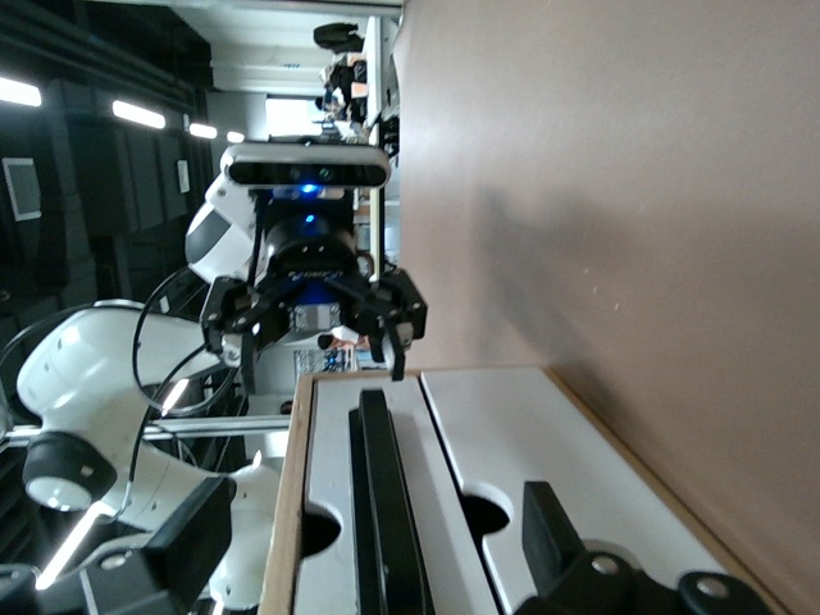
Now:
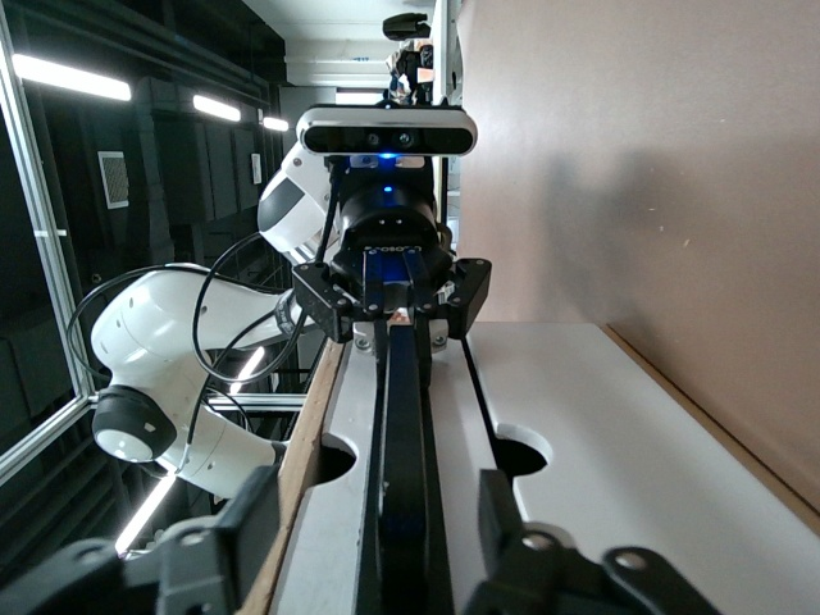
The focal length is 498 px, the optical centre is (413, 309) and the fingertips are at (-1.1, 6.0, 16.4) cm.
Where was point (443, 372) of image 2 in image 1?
[409, 427]
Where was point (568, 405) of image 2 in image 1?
[522, 457]
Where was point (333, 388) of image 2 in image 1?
[308, 452]
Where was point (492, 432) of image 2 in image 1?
[459, 490]
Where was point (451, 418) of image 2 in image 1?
[422, 478]
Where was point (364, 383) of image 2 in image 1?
[338, 445]
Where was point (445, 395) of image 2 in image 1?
[413, 453]
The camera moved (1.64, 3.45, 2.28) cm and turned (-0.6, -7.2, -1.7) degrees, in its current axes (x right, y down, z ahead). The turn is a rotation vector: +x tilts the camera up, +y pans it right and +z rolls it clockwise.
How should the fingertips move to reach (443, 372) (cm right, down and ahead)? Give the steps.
In image 1: (409, 427)
Lens distortion: small
Without the rotation = (409, 427) rotated by (0.6, 7.2, 1.7) degrees = (468, 423)
Shift in y = 423 - 372 = 51 px
Pixels from centre = 423 - 309 = 114 px
Depth = (focal length · move down - pixels from centre · move ahead) / shift = (498 · 3.45 - 114 · 2.28) / 51 = (1718.1 - 259.92) / 51 = 1458.18 / 51 = 28.6 cm
Right of the camera = (x - centre x) · depth / focal length = (443 - 413) · 28.6 / 498 = 1.7 cm
Down from the camera = (y - centre y) · depth / focal length = (372 - 309) · 28.6 / 498 = 3.6 cm
From the fingertips = (right, down, depth) - fingertips = (1.7, 3.6, 28.6) - (-1.1, 6.0, 16.4) = (2.8, -2.4, 12.2) cm
Between the fingers? no
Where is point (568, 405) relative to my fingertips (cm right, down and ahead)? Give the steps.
In image 1: (522, 457)
Lens distortion: small
Without the rotation = (522, 457) rotated by (0.6, 7.2, 1.7) degrees = (585, 461)
Shift in y = 461 - 405 = 56 px
Pixels from centre = 461 - 309 = 152 px
Depth = (focal length · move down - pixels from centre · move ahead) / shift = (498 · 3.45 - 152 · 2.28) / 56 = (1718.1 - 346.56) / 56 = 1371.54 / 56 = 24.5 cm
Right of the camera = (x - centre x) · depth / focal length = (568 - 413) · 24.5 / 498 = 7.6 cm
Down from the camera = (y - centre y) · depth / focal length = (405 - 309) · 24.5 / 498 = 4.7 cm
From the fingertips = (right, down, depth) - fingertips = (7.6, 4.7, 24.5) - (-1.1, 6.0, 16.4) = (8.7, -1.3, 8.1) cm
Between the fingers? no
